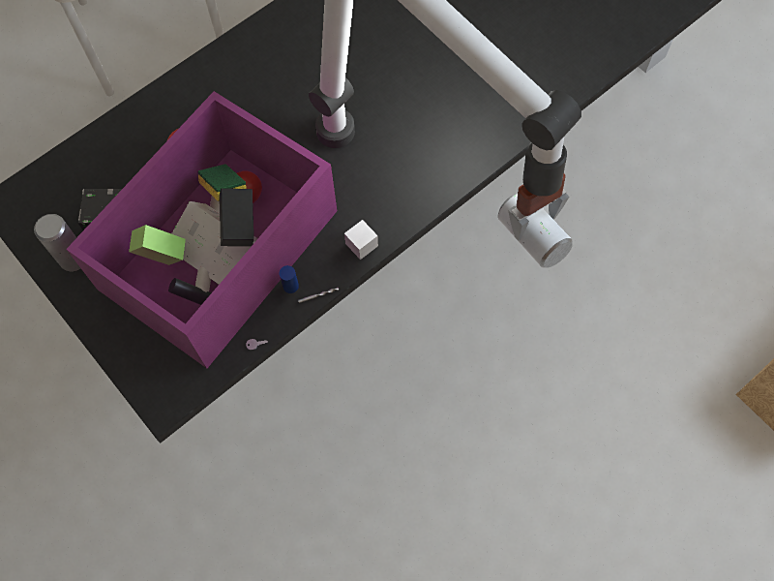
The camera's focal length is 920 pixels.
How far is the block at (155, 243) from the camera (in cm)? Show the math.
Physical span ≈ 9.0 cm
Opposite edges: (132, 236), (183, 253)
Apparent span = √((183 - 132)² + (253 - 236)²) = 54 px
Distance = focal length · physical span / apparent span = 920 · 9.0 / 54 = 153.3 cm
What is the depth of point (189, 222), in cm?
163.2
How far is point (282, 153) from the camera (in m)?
1.635
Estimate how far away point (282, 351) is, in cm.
255.7
